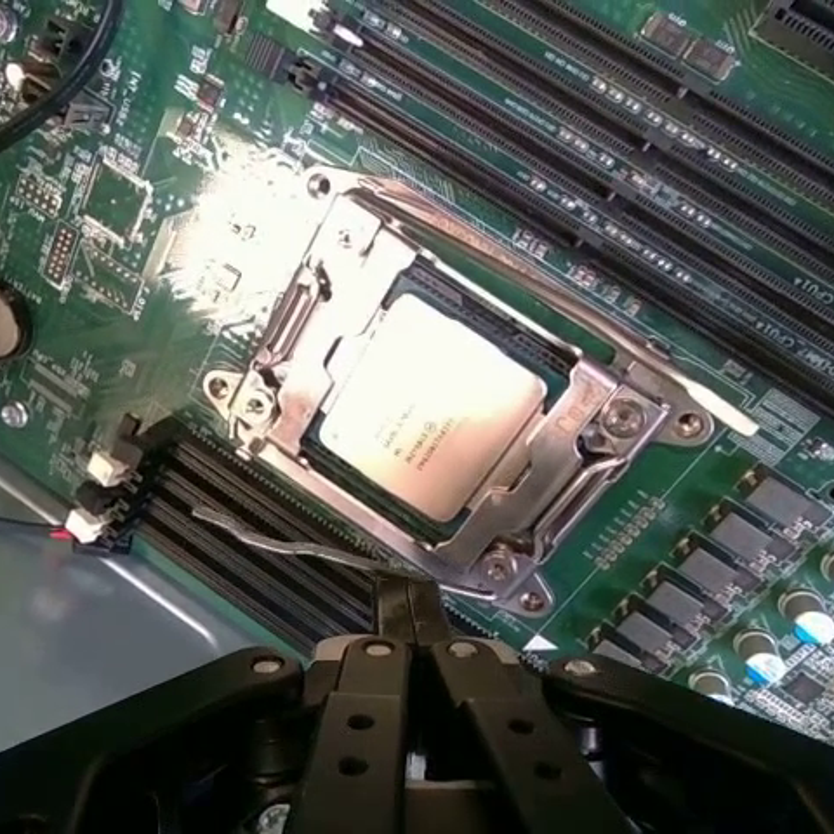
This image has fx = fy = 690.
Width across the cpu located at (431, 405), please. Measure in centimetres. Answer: The cpu located at (431, 405) measures 3.8 cm across.
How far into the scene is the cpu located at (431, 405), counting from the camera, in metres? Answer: Looking through the camera, the cpu located at (431, 405) is about 0.151 m away.
